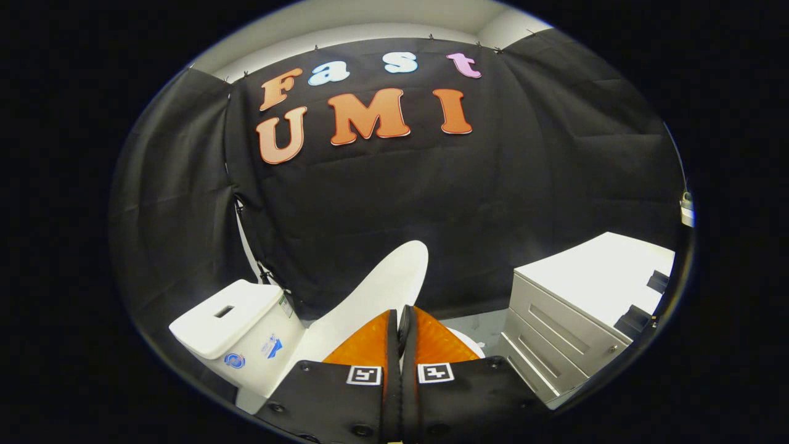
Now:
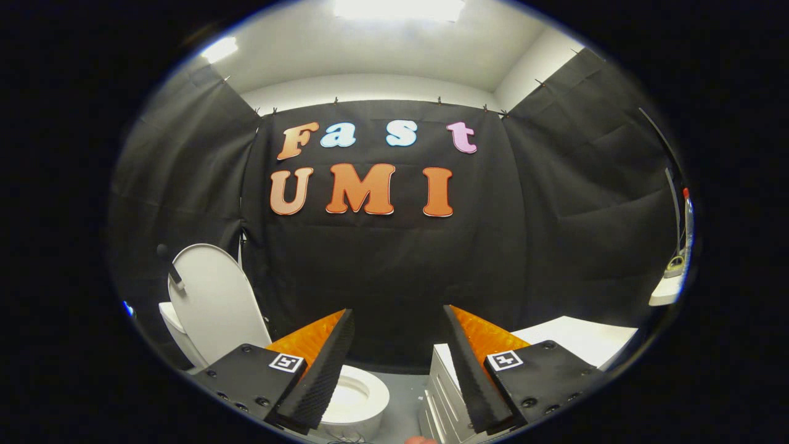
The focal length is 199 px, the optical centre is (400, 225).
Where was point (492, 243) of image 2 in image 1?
[515, 161]
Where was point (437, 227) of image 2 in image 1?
[459, 144]
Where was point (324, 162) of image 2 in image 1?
[318, 99]
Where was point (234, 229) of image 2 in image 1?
[226, 200]
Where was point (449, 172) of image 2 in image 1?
[460, 93]
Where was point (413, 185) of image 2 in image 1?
[425, 106]
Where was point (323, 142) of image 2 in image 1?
[311, 81]
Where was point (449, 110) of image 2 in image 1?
[443, 44]
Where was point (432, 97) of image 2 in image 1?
[422, 34]
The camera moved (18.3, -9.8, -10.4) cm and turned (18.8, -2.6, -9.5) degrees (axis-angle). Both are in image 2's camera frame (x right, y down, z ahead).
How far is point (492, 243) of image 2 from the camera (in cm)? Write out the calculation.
In image 1: (515, 161)
Lens distortion: too large to triangulate
Depth ≈ 104.3 cm
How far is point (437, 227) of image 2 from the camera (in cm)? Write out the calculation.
In image 1: (459, 144)
Lens distortion: too large to triangulate
Depth ≈ 106.6 cm
